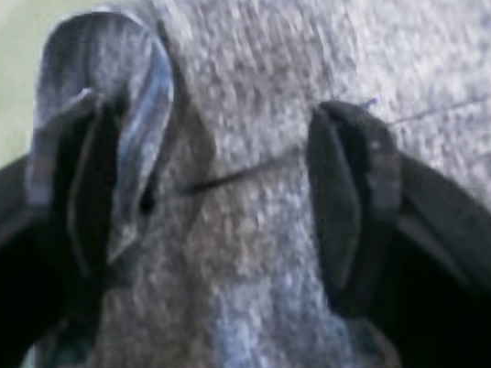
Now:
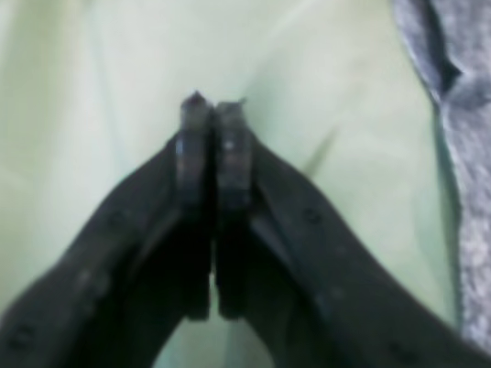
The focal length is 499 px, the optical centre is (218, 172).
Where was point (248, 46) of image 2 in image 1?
out of view
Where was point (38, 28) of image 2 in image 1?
out of view
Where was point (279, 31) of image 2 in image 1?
out of view
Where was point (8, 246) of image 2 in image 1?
out of view
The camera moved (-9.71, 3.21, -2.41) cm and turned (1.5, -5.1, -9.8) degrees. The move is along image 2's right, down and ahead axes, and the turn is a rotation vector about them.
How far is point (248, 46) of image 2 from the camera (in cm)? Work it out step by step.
Match in image 1: out of view, so can't triangulate
Depth ~ 18.2 cm
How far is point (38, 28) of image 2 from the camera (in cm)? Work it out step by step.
Match in image 1: out of view, so can't triangulate
Depth ~ 20.9 cm
